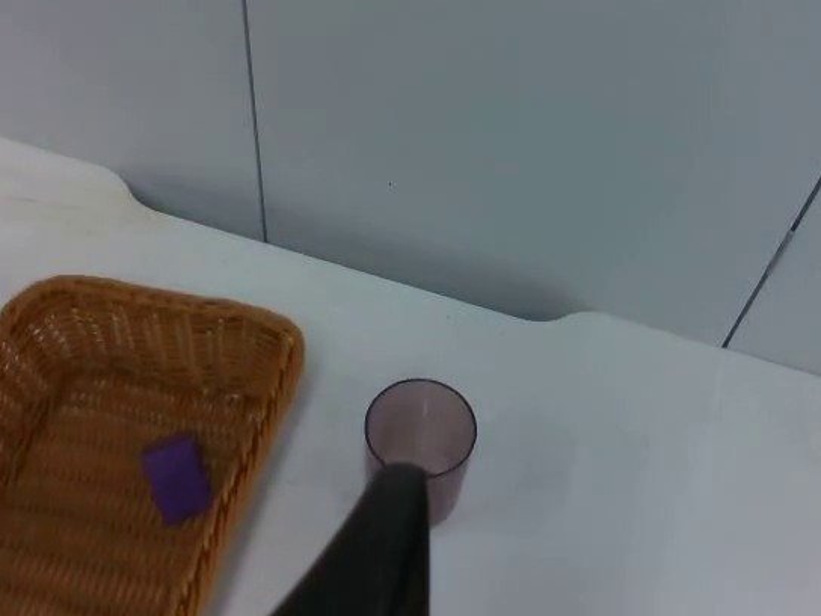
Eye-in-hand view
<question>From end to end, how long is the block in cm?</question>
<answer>5.4</answer>
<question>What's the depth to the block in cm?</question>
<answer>59.7</answer>
